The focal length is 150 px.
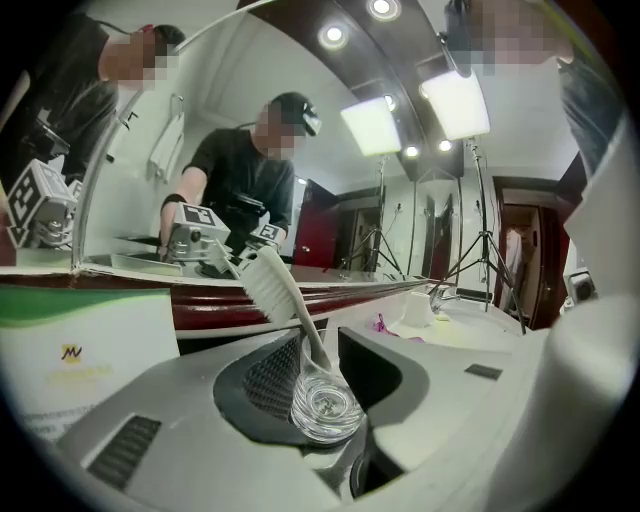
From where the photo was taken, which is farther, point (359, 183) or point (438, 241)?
point (359, 183)

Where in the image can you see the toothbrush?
(271,288)

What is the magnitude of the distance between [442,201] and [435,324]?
4.756 ft

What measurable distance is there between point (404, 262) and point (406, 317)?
1.210 m

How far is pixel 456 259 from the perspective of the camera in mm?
1143

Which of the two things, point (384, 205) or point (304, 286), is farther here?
point (384, 205)

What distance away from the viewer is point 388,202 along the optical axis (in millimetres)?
1671

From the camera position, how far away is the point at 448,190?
120.9 cm

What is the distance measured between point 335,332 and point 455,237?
166.8cm

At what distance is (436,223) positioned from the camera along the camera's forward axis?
1299 mm

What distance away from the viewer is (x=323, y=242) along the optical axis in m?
2.030

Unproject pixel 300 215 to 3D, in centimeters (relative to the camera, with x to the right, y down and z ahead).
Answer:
(-19.7, -46.4, 175.6)

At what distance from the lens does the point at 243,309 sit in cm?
10.9

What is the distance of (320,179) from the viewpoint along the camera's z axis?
2091 mm

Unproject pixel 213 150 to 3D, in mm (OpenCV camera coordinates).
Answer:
(-384, -386, 428)

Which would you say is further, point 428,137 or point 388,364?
point 428,137

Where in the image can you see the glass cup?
(325, 411)

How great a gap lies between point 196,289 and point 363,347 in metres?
0.115

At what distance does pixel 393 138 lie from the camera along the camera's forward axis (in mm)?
800
